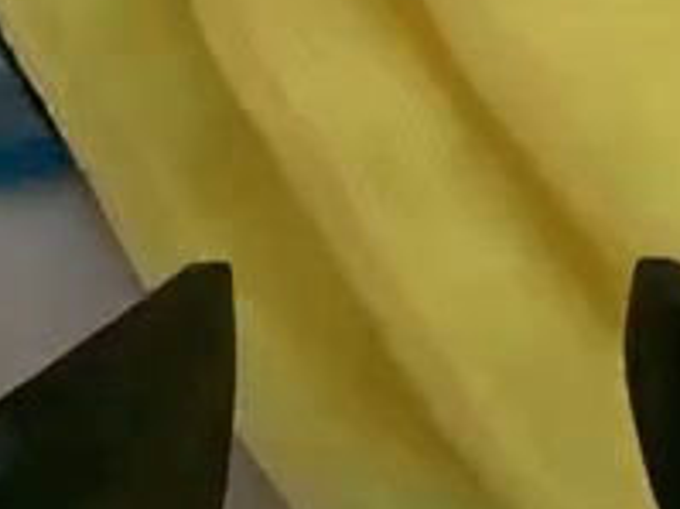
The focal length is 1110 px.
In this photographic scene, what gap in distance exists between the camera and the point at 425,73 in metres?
0.134

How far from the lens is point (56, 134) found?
0.133 m

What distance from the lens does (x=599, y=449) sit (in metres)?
0.132

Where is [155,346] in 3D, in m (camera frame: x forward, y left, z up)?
(0.083, 0.014, -0.007)

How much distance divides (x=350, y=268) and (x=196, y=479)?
0.161 ft

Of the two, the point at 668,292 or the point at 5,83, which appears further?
the point at 5,83

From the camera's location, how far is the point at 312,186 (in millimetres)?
130

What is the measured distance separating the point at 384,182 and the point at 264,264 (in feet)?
0.057

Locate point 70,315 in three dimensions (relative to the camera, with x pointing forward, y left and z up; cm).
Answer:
(13.3, 3.2, -0.7)

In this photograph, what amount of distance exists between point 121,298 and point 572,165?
2.21 inches

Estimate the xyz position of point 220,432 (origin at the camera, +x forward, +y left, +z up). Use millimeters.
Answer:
(93, 10, -14)

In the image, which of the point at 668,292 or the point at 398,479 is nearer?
the point at 668,292

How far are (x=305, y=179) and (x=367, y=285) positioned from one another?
1.4 centimetres

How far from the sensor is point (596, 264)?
13.5 cm

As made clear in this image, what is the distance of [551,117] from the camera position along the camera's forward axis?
13.1 cm

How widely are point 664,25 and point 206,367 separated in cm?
7.9

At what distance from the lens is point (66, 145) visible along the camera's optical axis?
0.436ft

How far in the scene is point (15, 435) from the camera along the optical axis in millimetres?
69

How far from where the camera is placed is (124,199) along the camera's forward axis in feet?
0.432
